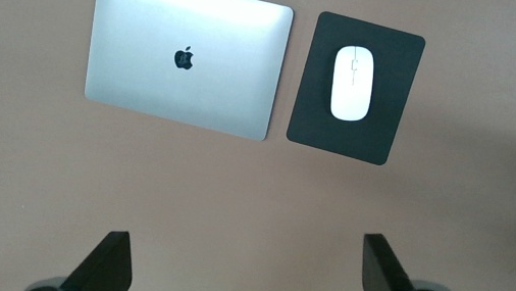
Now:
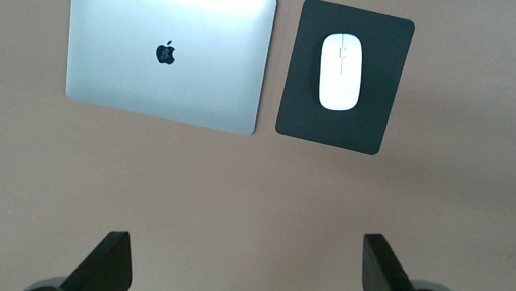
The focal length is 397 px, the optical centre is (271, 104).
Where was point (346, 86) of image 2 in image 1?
[356, 97]
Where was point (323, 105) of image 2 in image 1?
[334, 115]
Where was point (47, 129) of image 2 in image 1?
[64, 127]
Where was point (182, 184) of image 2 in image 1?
[192, 186]
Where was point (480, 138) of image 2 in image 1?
[485, 153]
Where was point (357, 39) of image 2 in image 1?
[369, 52]
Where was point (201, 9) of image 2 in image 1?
[220, 18]
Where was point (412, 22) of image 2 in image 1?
[423, 39]
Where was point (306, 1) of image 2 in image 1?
[321, 14]
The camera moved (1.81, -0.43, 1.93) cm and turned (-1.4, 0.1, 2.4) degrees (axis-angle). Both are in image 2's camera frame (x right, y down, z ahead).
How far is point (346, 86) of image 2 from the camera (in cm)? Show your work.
Match in image 1: (356, 97)
Lens distortion: small
Corrected for the turn = (356, 97) rotated by (1.4, -0.1, -2.4) degrees = (355, 84)
Shift in x = 355 - 346 = 9 px, too small to triangulate
Depth by eye ≈ 56.5 cm
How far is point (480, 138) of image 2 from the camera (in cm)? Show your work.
Match in image 1: (485, 153)
Lens distortion: small
Corrected for the turn = (485, 153) rotated by (1.4, -0.1, -2.4) degrees = (485, 134)
Shift in x = 485 - 480 = 5 px, too small to triangulate
Depth by eye ≈ 59.7 cm
